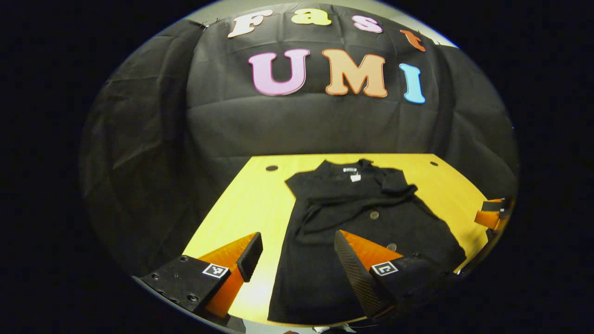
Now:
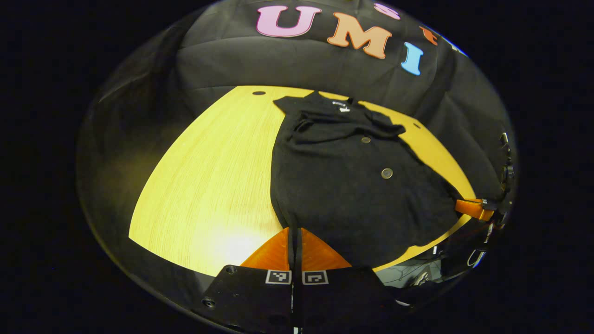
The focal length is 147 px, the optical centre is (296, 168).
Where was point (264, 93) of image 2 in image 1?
[276, 168]
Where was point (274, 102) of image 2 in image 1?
[286, 182]
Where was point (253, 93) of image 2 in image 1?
[266, 168]
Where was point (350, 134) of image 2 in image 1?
[357, 214]
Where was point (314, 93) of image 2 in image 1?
[325, 162]
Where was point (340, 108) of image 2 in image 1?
[351, 176]
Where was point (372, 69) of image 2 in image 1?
[378, 113]
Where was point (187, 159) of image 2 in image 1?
[211, 247]
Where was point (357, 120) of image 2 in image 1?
[365, 196]
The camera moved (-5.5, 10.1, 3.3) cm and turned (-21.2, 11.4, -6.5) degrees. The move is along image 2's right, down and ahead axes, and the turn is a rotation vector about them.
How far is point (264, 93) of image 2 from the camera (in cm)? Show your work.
Match in image 1: (276, 168)
Lens distortion: too large to triangulate
Estimated depth ≈ 49.9 cm
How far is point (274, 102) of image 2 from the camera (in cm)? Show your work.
Match in image 1: (286, 182)
Lens distortion: too large to triangulate
Estimated depth ≈ 41.5 cm
